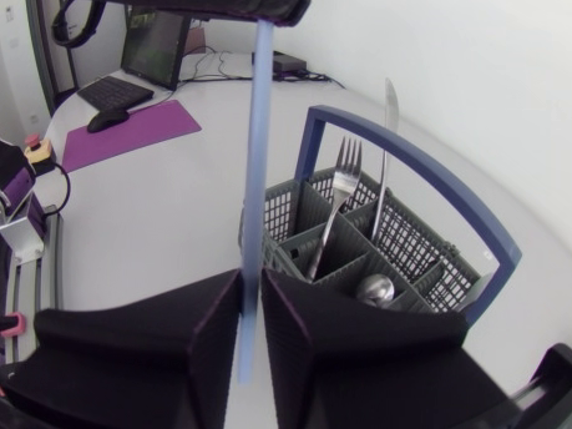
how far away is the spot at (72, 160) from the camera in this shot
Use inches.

20.0

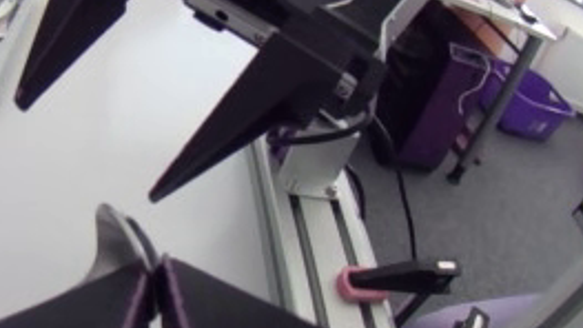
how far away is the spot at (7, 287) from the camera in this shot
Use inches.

12.2

